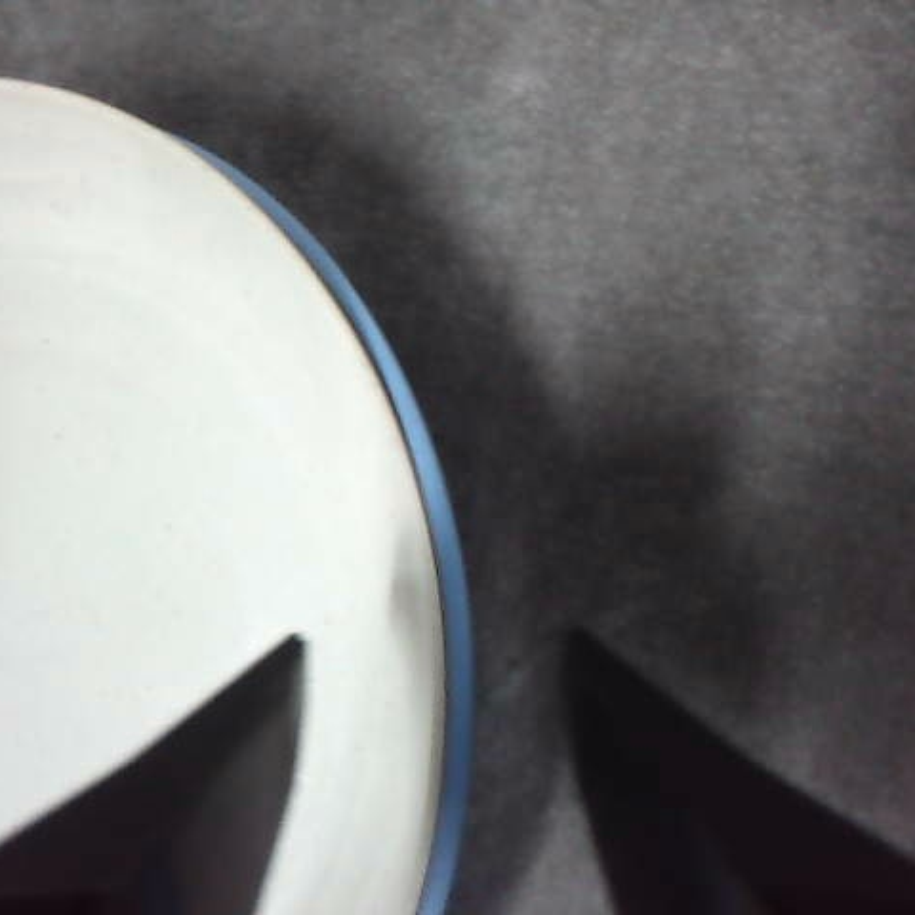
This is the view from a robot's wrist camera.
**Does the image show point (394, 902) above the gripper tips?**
No.

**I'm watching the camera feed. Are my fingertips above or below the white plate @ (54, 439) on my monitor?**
The fingertips appear below the white plate @ (54, 439) in the photo.

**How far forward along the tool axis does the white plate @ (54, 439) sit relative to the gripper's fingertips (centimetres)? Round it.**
I'd say 6cm.

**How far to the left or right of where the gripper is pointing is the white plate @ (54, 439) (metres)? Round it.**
I'd say 0.08m left.

